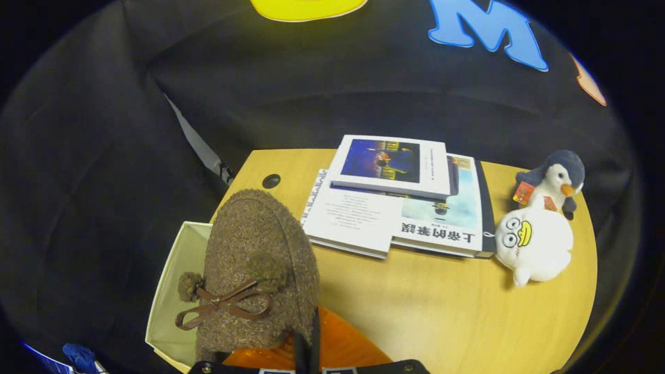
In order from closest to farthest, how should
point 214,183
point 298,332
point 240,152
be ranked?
point 298,332, point 240,152, point 214,183

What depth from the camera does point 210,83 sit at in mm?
611

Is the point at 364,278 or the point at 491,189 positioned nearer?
the point at 364,278

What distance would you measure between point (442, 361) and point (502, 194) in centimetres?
46.4

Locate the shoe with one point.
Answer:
(257, 273)

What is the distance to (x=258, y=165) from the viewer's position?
709mm

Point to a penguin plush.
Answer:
(564, 166)

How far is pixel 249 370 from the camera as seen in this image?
5.2cm

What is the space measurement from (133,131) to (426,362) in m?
1.137

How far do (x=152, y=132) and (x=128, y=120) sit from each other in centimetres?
12.7

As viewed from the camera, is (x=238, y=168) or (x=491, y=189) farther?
(x=238, y=168)

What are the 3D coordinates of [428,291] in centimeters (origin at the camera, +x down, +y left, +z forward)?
(21.2, -18.6, 35.3)

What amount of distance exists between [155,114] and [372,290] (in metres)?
0.985

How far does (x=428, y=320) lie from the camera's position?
1.026ft

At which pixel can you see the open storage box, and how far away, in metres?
(171, 287), 0.285 metres

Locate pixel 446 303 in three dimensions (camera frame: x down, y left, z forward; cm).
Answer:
(23.3, -22.1, 32.7)

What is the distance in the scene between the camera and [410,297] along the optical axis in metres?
0.353

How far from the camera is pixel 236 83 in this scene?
0.604m

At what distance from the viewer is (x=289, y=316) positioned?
97mm

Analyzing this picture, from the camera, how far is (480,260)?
0.371 m
